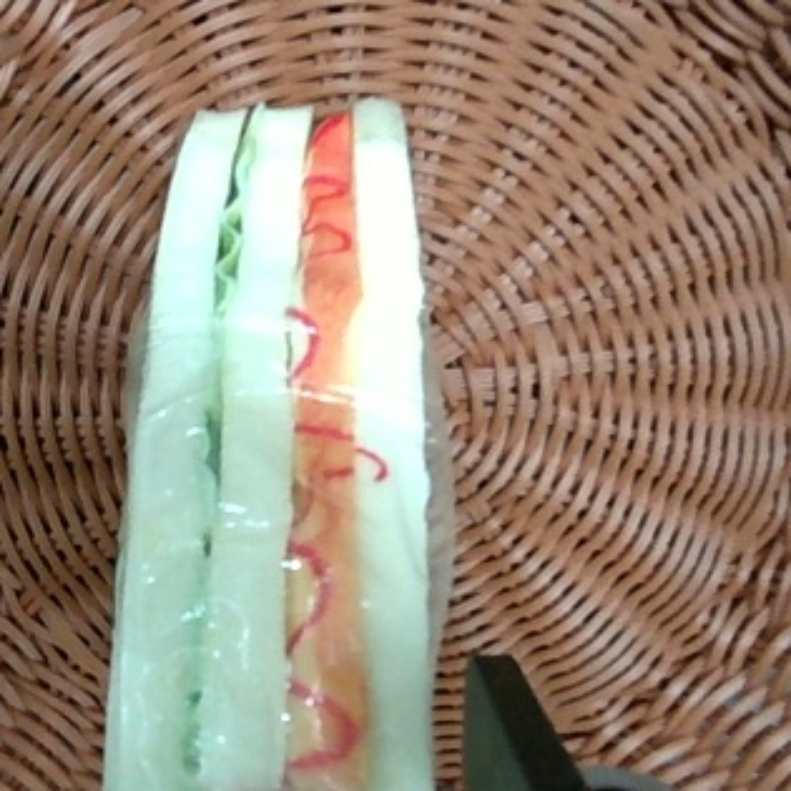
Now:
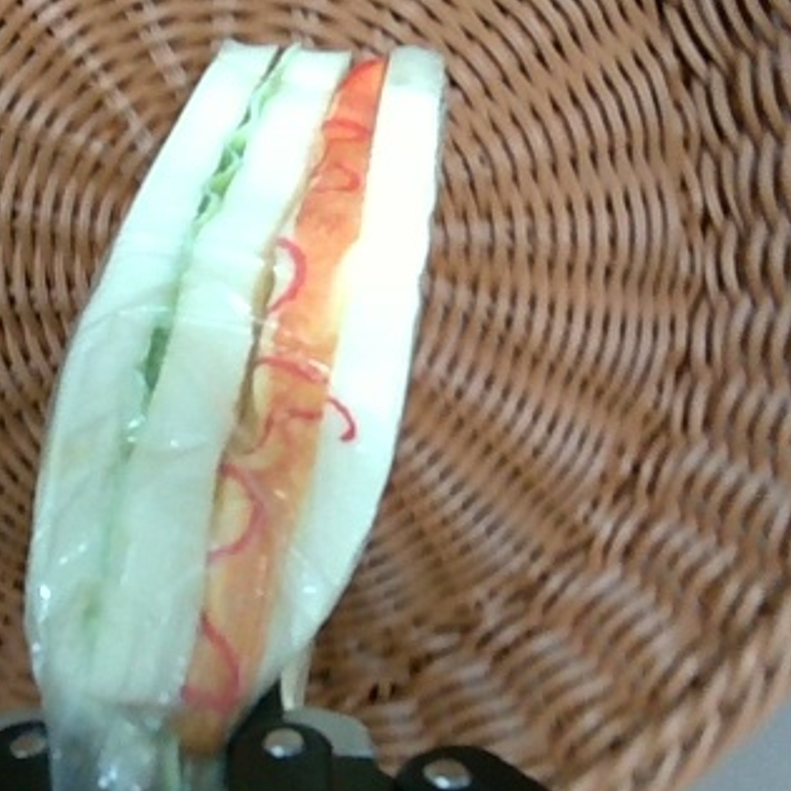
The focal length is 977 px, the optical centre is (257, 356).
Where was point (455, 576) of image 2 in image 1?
[572, 681]
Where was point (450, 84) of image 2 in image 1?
[567, 212]
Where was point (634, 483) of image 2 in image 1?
[752, 591]
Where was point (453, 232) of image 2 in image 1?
[576, 360]
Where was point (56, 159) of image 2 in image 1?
hidden
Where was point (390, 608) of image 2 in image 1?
hidden
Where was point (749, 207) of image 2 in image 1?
out of view
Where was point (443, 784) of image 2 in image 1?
on the gripper
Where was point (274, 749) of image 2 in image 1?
on the gripper
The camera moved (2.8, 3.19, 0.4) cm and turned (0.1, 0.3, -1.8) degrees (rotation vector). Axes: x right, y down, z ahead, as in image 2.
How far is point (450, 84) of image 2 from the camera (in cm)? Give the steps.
Match in image 1: (567, 212)
Lens distortion: small
Corrected for the turn = (567, 212) rotated by (-0.1, -0.3, 1.8) degrees = (566, 224)
Shift in y = 224 - 84 = 140 px
Pixels from centre = 224 - 356 = -132 px
Depth = (focal length · move down - pixels from centre · move ahead) / shift = (977 · 3.19 - (-132) · 0.4) / 140 = (3116.63 - (-52.8)) / 140 = 3169.43 / 140 = 22.6 cm
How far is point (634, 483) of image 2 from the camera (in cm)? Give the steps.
Match in image 1: (752, 591)
Lens distortion: small
Corrected for the turn = (752, 591) rotated by (-0.1, -0.3, 1.8) degrees = (738, 608)
Shift in y = 608 - 483 = 125 px
Pixels from centre = 608 - 356 = 252 px
Depth = (focal length · move down - pixels from centre · move ahead) / shift = (977 · 3.19 - 252 · 0.4) / 125 = (3116.63 - 100.8) / 125 = 3015.83 / 125 = 24.1 cm
